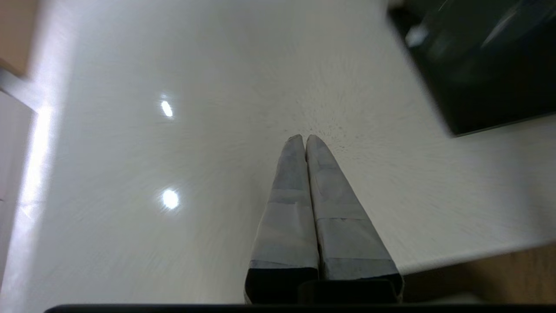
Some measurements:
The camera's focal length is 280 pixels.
Q1. Could you estimate how far the point at x=134, y=84 is from the camera? A rough figure will do.
A1. 0.44 m.

Q2. Could you estimate how far the point at x=508, y=32 is from the camera? A rough figure will do.
A2. 0.31 m.

Q3. Could you estimate how far the point at x=442, y=93 is from the camera? A rough figure will do.
A3. 0.37 m.

Q4. Could you estimate how far the point at x=498, y=236 is from the camera? A rough figure will do.
A4. 0.31 m.

Q5. Could you estimate how far the point at x=418, y=153 is from the camera? A rough figure will do.
A5. 0.35 m.

Q6. Could you estimate how far the point at x=440, y=55 is from the camera? A rough figure will do.
A6. 0.37 m.

Q7. From this vantage point, how far off is the point at x=375, y=17? A rough figure will do.
A7. 0.44 m.

Q8. How far is the point at x=418, y=153 from the point at x=498, y=236? A rough figure will do.
A8. 0.12 m.

